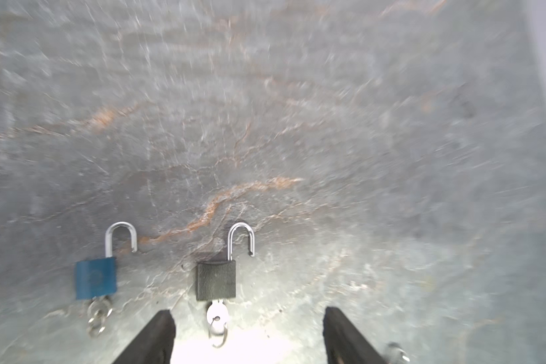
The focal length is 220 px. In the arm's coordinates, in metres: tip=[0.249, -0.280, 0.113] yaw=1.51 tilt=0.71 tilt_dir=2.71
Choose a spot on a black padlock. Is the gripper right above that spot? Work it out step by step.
Black padlock: pixel (216, 279)
Going straight down, the gripper lands at: (208, 286)
Gap right in the picture ≈ 0.007 m
Gap up in the picture ≈ 0.004 m
Picture right, in the arm's axes = (cos(yaw), sin(yaw)) = (cos(1.51), sin(1.51)) = (0.061, 0.998)
Picture up, in the arm's axes = (-sin(yaw), cos(yaw)) = (-0.998, 0.061)
Move = gap right · picture right + gap up · picture up = 0.007 · (0.061, 0.998) + 0.004 · (-0.998, 0.061) = (-0.004, 0.007) m
Goal = tip + move = (0.249, -0.280) + (-0.004, 0.007) = (0.245, -0.273) m
Length of the move = √((-0.004)² + 0.007²) = 0.008 m
Lined up (within 0.02 m)? 0.008 < 0.02, so yes
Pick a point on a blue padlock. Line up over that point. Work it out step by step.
Blue padlock: pixel (96, 279)
Going straight down, the gripper lands at: (208, 286)
Gap right in the picture ≈ -0.080 m
Gap up in the picture ≈ 0.008 m
Picture right, in the arm's axes = (cos(yaw), sin(yaw)) = (cos(1.51), sin(1.51)) = (0.061, 0.998)
Picture up, in the arm's axes = (-sin(yaw), cos(yaw)) = (-0.998, 0.061)
Move = gap right · picture right + gap up · picture up = -0.080 · (0.061, 0.998) + 0.008 · (-0.998, 0.061) = (-0.013, -0.079) m
Goal = tip + move = (0.249, -0.280) + (-0.013, -0.079) = (0.236, -0.359) m
Length of the move = √((-0.013)² + (-0.079)²) = 0.080 m
Already lined up (within 0.02 m)? 0.080 ≥ 0.02, so no
